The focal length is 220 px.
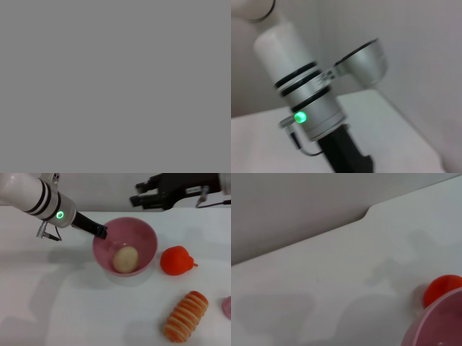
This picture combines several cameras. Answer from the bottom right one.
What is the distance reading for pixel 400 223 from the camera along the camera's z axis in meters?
0.458

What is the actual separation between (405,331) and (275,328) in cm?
18.4

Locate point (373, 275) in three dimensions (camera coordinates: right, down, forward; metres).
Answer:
(0.050, 0.026, 0.371)

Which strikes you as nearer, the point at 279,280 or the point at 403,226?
the point at 279,280

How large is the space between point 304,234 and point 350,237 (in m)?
0.088

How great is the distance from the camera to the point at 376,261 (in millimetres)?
390

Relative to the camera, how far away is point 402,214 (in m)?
0.475

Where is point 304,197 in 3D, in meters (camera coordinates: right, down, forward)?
(-0.062, -0.100, 0.346)

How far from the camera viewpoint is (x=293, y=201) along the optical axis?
0.341 m

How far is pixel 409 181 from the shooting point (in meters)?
0.487

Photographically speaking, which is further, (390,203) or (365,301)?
(390,203)

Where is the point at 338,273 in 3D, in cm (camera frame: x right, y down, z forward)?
(-0.9, 2.2, 36.1)

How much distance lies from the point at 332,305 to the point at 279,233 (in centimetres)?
15.6

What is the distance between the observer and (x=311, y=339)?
0.969ft

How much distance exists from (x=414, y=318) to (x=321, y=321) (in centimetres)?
14.4

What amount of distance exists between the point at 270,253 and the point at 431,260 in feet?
0.953

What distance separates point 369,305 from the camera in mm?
339

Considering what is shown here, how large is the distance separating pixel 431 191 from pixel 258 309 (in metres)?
0.472

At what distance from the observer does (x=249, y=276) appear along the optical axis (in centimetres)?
33.1

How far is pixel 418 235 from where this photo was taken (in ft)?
1.473

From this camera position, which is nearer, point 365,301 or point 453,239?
point 365,301
